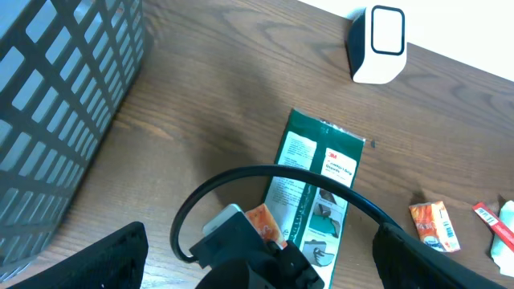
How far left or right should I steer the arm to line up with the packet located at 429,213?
0.270 meters to the right
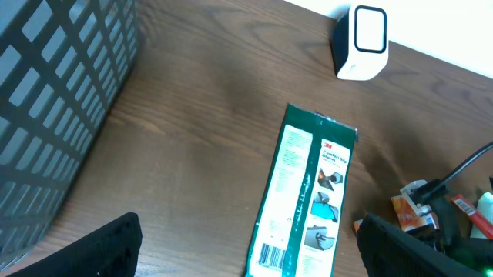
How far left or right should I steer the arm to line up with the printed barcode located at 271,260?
0.033 meters to the right
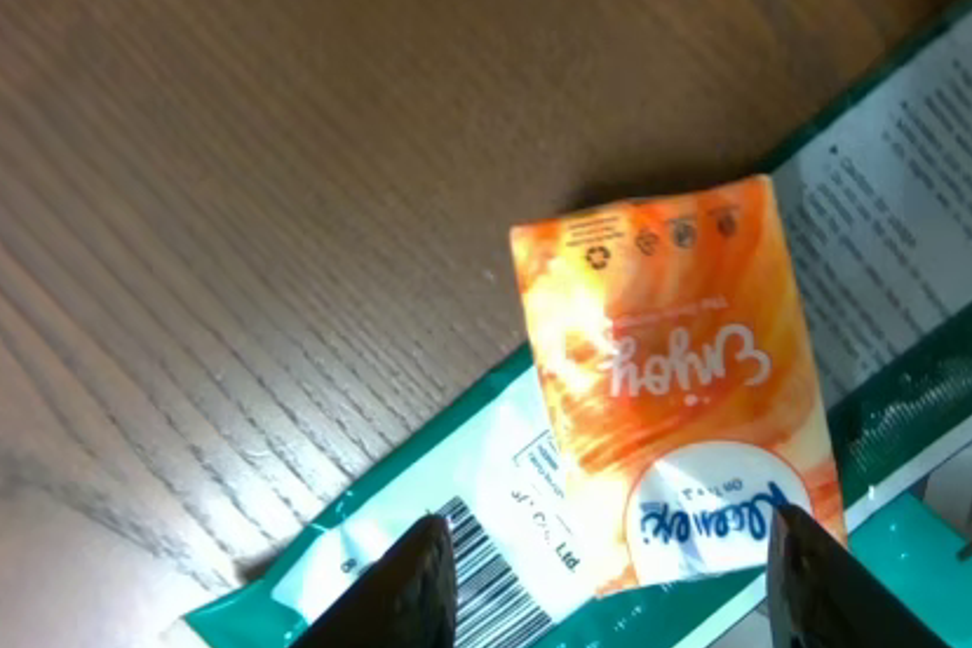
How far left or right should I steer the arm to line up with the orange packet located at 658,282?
0.012 meters to the right
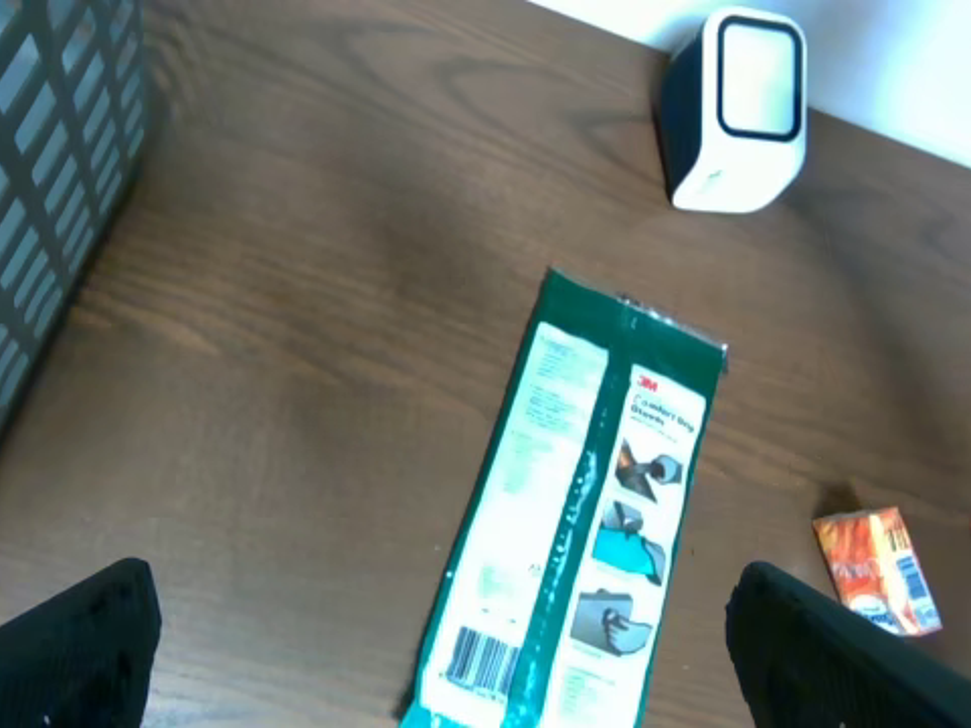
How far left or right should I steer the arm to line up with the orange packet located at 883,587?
0.273 meters to the right
